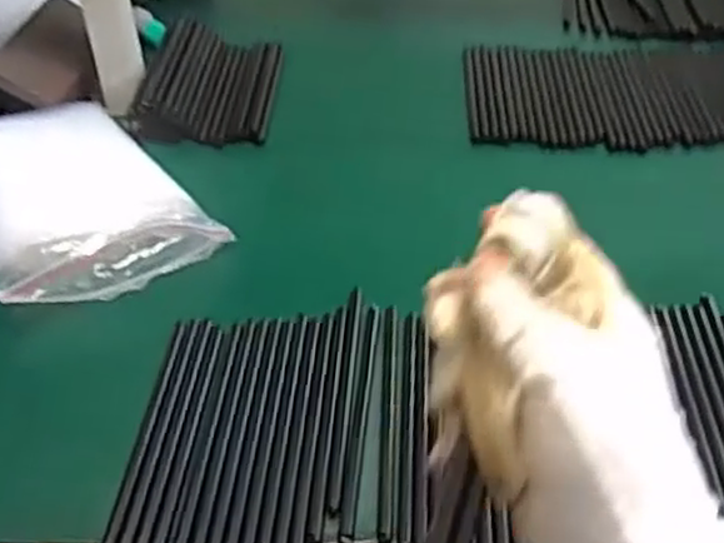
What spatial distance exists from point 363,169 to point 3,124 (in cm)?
29.0

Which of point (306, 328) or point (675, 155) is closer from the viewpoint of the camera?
point (306, 328)

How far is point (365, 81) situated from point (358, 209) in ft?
0.656

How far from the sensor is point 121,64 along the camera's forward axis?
0.799m

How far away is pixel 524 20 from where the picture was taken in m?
0.994

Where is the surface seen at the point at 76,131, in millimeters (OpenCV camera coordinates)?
(-231, -113, 755)

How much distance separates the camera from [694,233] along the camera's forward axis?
659 mm

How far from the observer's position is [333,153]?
759 mm

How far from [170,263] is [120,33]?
0.837ft

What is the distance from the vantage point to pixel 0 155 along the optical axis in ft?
2.320

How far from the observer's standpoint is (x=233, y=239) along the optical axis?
65.6 centimetres

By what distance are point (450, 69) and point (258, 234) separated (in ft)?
1.011

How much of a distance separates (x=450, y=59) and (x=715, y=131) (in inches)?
10.62

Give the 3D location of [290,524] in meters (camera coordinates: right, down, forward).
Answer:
(-0.035, 0.127, 0.456)

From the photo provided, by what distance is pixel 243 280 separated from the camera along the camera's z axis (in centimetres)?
63.7

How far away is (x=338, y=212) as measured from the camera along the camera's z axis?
698 mm

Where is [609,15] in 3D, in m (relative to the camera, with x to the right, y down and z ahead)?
(0.272, -0.281, 0.979)

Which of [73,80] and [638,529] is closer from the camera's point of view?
[638,529]

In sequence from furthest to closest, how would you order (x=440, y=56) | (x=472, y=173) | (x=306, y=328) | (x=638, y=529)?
(x=440, y=56), (x=472, y=173), (x=306, y=328), (x=638, y=529)

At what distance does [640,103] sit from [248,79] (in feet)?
1.180

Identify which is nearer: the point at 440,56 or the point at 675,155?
the point at 675,155

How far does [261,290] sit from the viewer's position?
24.93 inches

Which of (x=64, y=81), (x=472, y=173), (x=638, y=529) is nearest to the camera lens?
(x=638, y=529)
